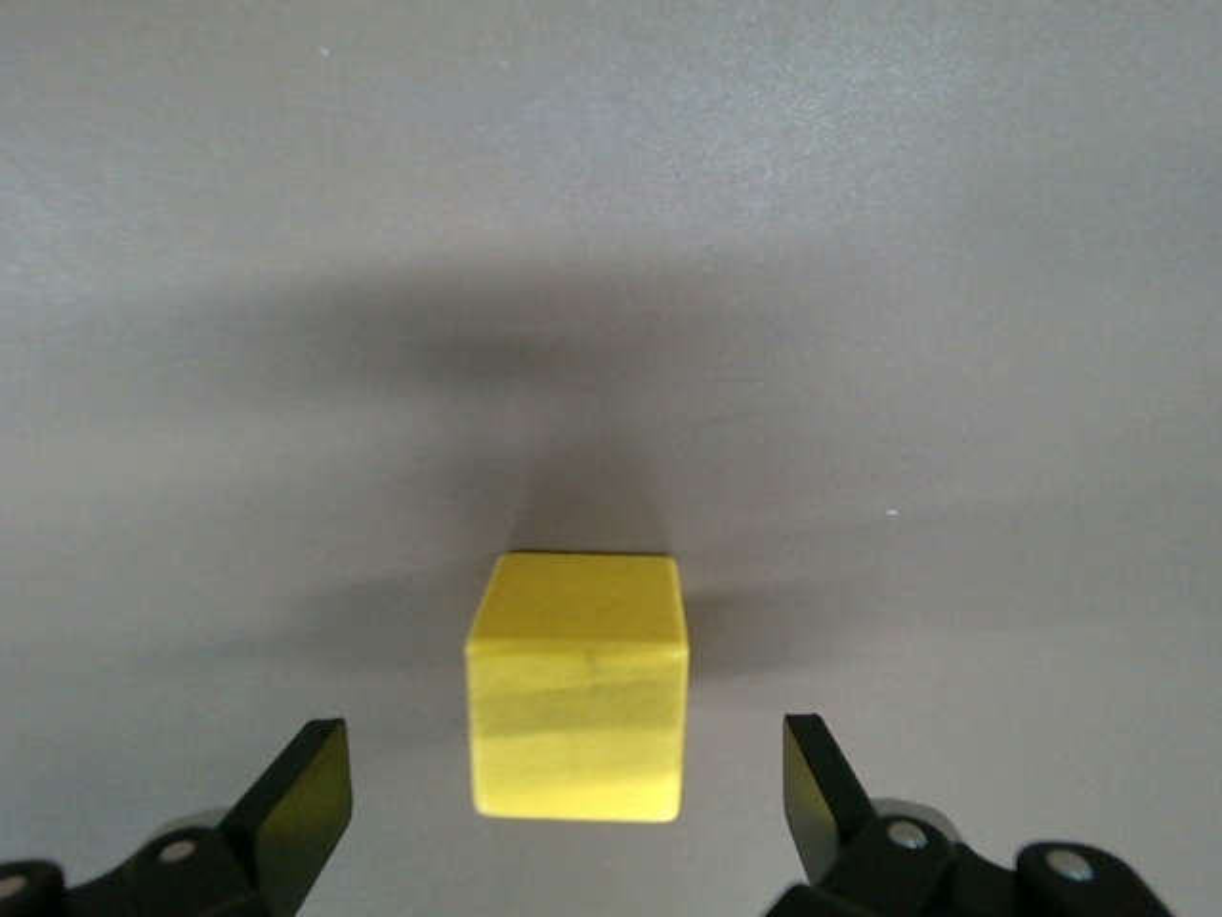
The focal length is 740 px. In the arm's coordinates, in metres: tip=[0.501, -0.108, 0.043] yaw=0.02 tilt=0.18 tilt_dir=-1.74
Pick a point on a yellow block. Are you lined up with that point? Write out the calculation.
Yellow block: pixel (575, 684)
Spot straight below the gripper: (568, 718)
Gap right in the picture ≈ 0.002 m
Gap up in the picture ≈ 0.009 m
Picture right, in the arm's axes = (cos(yaw), sin(yaw)) = (cos(0.02), sin(0.02)) = (1.000, 0.020)
Picture up, in the arm's axes = (-sin(yaw), cos(yaw)) = (-0.020, 1.000)
Move = gap right × picture right + gap up × picture up = 0.002 × (1.000, 0.020) + 0.009 × (-0.020, 1.000) = (0.002, 0.009) m
Goal = tip + move = (0.501, -0.108) + (0.002, 0.009) = (0.503, -0.099) m
Distance to move = √(0.002² + 0.009²) = 0.009 m
Lined up (within 0.02 m)? 0.009 < 0.02, so yes
